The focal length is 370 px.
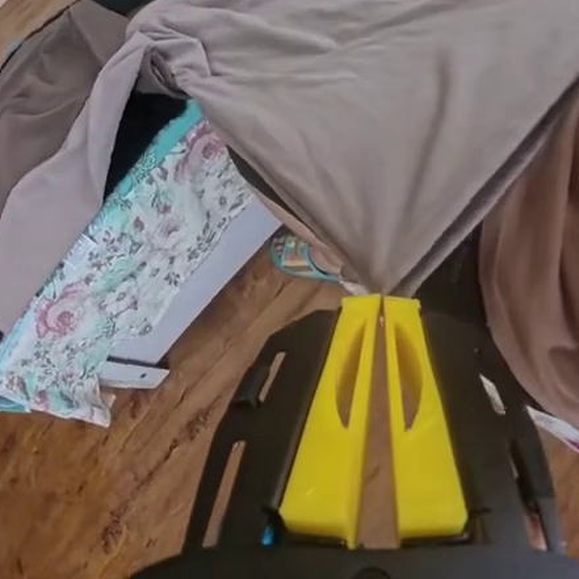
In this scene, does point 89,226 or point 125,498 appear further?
point 125,498

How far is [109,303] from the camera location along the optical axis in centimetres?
62.3

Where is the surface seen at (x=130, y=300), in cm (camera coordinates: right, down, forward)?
(-29.1, 1.8, 65.8)

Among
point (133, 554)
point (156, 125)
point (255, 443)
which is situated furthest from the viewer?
point (133, 554)

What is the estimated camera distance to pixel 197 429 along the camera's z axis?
942 mm

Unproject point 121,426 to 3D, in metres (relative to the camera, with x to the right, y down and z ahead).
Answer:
(-0.510, 0.388, 1.018)

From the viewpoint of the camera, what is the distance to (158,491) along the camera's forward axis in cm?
93.3

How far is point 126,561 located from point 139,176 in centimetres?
108.1

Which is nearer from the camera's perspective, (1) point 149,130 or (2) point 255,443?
(2) point 255,443

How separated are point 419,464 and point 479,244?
20.8 centimetres

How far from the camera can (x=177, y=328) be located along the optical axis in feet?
3.02

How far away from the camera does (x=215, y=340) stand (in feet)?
3.25

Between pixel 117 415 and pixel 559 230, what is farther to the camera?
pixel 117 415

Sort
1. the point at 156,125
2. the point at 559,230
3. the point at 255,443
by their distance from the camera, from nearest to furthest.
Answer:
1. the point at 255,443
2. the point at 559,230
3. the point at 156,125

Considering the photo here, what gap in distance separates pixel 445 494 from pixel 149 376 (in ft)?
3.20

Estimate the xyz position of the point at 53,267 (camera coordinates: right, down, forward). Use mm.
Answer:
(-341, -31, 486)

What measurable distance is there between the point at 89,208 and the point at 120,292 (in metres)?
0.18

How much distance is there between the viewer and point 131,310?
0.67 metres

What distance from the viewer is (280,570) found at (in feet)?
0.16

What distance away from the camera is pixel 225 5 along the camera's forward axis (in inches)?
19.06

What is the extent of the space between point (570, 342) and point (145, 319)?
0.70m

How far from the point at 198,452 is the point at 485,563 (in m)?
1.00

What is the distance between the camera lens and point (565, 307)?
0.597 ft
